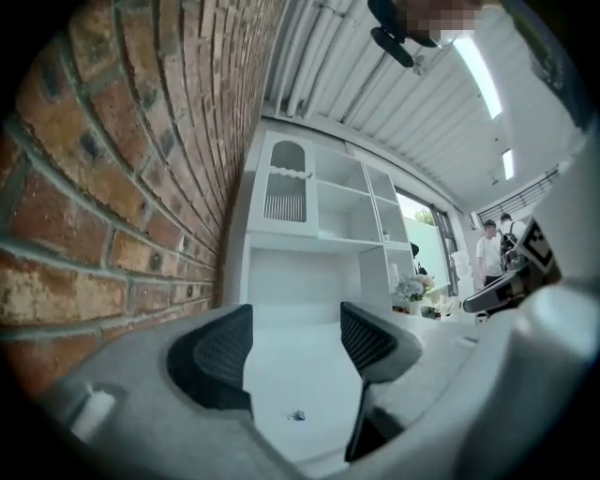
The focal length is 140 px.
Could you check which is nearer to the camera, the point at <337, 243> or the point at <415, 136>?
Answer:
The point at <337, 243>
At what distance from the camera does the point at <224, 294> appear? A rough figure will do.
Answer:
Around 0.71 metres
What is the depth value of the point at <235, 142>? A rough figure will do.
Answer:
Around 0.58 metres
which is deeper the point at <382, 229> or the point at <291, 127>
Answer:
The point at <291, 127>
